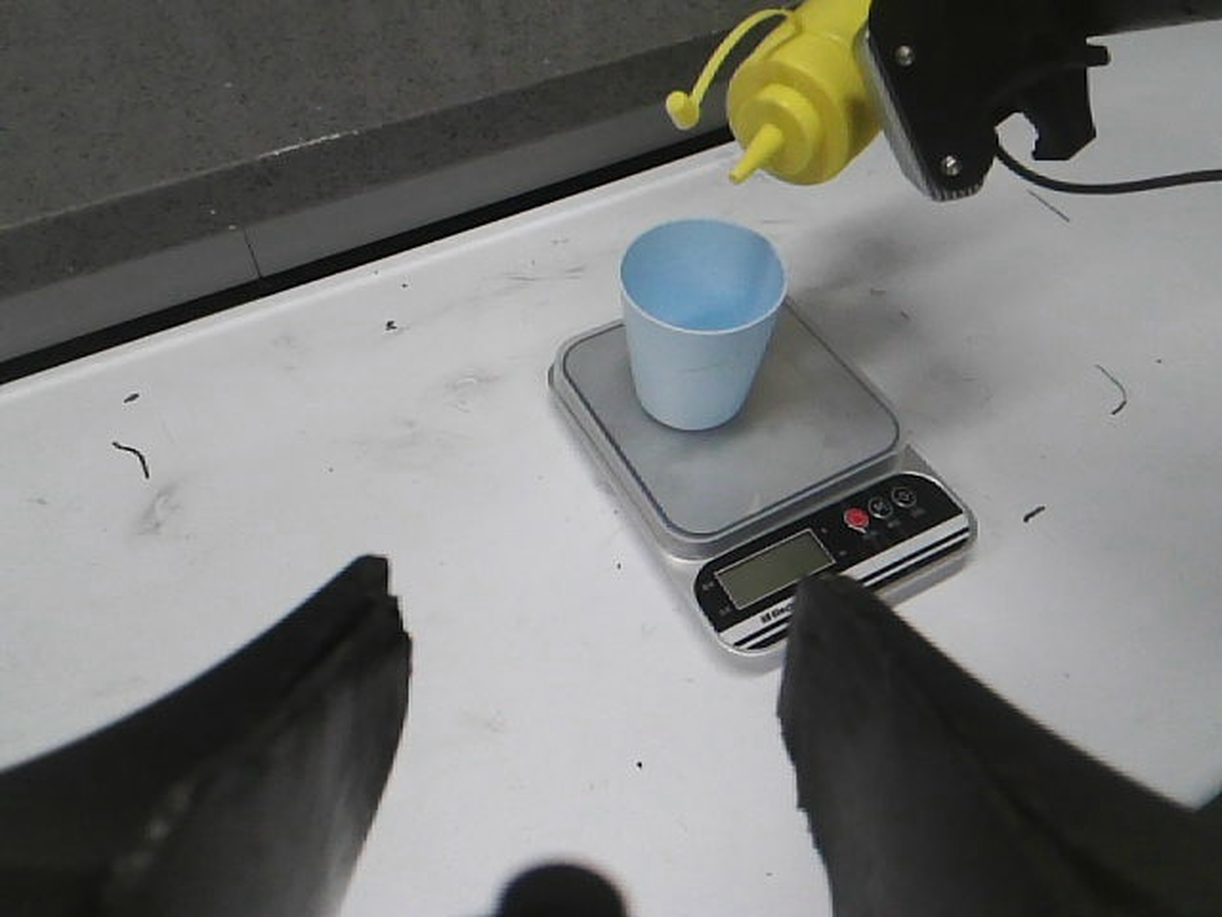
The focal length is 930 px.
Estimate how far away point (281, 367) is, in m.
0.541
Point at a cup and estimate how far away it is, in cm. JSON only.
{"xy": [701, 281], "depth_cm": 45.3}
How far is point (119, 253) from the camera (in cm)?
51.2
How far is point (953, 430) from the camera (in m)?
0.514
